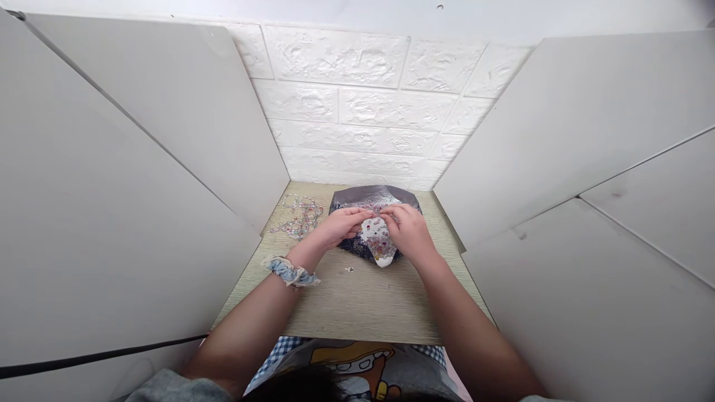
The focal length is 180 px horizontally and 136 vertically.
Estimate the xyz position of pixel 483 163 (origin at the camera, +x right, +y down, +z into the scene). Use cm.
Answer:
(22.8, -9.1, 31.6)

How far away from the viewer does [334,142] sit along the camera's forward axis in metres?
0.38

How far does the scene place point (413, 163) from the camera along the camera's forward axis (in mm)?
416

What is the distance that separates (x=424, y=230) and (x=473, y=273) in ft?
0.55

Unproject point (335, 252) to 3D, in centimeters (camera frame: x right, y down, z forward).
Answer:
(-3.8, 12.8, 33.8)

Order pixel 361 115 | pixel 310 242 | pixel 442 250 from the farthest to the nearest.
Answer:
pixel 442 250 → pixel 361 115 → pixel 310 242

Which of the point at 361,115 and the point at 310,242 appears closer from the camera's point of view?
the point at 310,242

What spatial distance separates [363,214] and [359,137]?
22.0 cm

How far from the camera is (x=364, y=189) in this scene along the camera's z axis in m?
0.42

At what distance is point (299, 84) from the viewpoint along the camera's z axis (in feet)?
0.94

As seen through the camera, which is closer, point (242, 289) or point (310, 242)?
point (310, 242)

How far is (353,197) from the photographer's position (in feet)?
1.41

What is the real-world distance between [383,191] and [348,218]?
0.19 m

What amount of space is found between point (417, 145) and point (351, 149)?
0.14 m

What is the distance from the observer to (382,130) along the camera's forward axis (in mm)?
350

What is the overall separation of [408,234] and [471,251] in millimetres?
167

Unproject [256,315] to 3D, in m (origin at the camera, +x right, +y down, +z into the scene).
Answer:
(-0.115, 0.175, 0.207)

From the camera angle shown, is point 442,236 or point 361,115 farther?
point 442,236

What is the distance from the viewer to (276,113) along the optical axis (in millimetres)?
330

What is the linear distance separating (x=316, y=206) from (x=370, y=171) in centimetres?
17.5

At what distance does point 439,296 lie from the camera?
23.4 cm

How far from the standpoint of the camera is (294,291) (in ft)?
0.77

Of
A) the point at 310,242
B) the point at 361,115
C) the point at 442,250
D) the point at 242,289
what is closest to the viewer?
the point at 310,242
